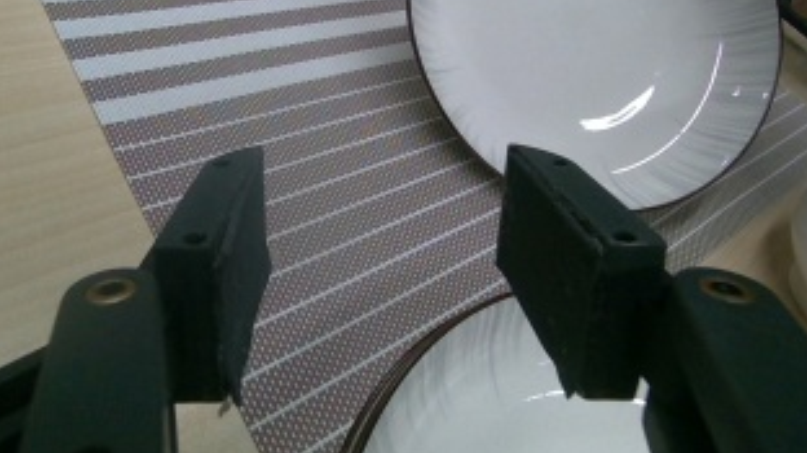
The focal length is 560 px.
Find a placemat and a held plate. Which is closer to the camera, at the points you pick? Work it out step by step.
Placemat: at (210, 40), depth ≈ 24.5 cm
Held plate: at (593, 27), depth ≈ 27.6 cm
Compare the depths: 24.5 < 27.6
Answer: placemat
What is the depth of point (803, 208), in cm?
25.4
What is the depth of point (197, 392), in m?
0.075
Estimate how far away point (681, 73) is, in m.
0.276
